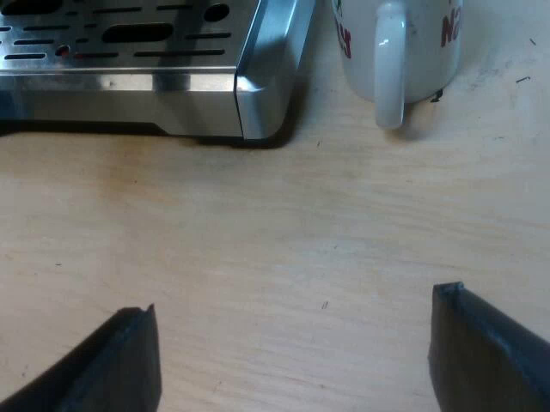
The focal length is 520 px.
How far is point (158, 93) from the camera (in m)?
0.346
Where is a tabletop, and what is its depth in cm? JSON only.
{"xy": [302, 233], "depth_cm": 32.7}
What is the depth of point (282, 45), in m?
0.346
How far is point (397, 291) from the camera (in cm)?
29.4
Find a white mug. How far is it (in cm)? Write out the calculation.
Location: (421, 51)
Opposite edges: (344, 64), (458, 64)
Span in the image = 458 − 344 = 114 px
Physical span ≈ 7.7 cm
Depth = focal length × physical span ÷ span in the image = 520 × 7.7 ÷ 114 = 35.1 cm
